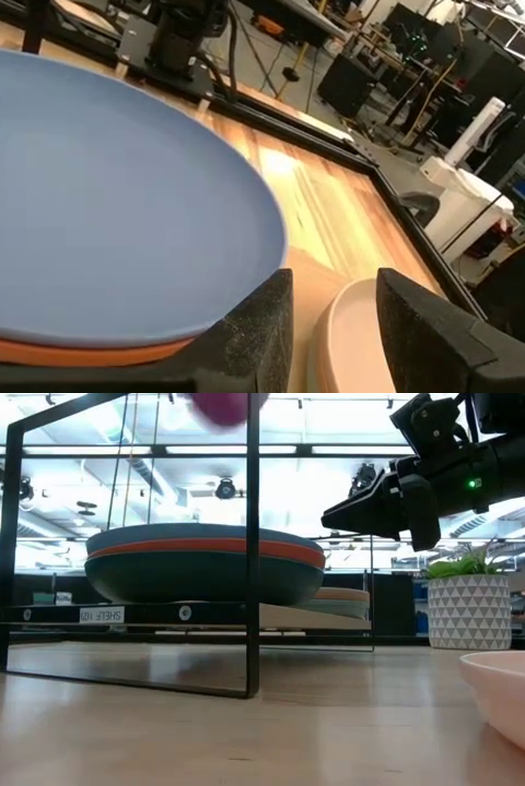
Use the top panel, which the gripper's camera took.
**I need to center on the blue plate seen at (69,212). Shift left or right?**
Left

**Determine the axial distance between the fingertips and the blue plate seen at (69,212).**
10.7 cm

